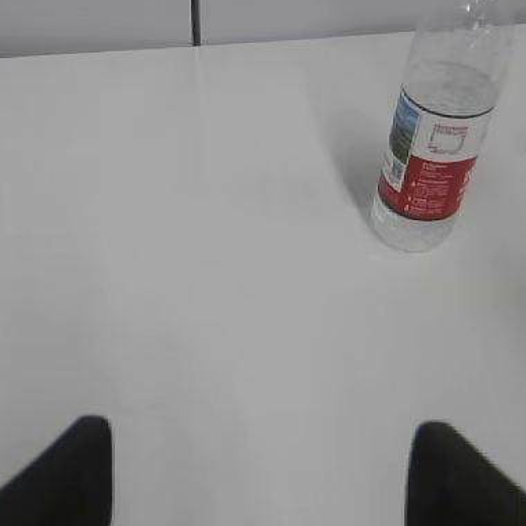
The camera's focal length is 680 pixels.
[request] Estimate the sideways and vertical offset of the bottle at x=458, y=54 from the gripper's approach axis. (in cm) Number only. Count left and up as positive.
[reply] -11.5, 4.7
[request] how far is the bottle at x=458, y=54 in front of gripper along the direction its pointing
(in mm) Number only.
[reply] 321
